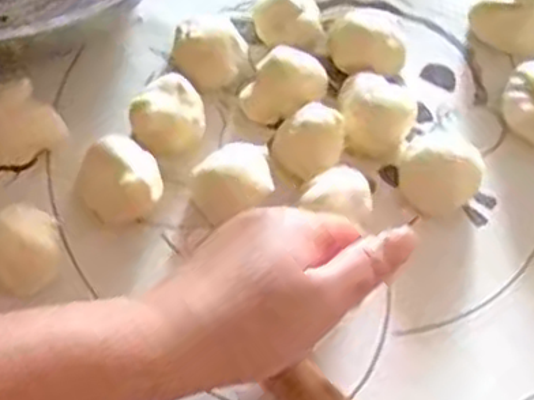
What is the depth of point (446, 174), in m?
0.47
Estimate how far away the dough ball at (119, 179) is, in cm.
46.8
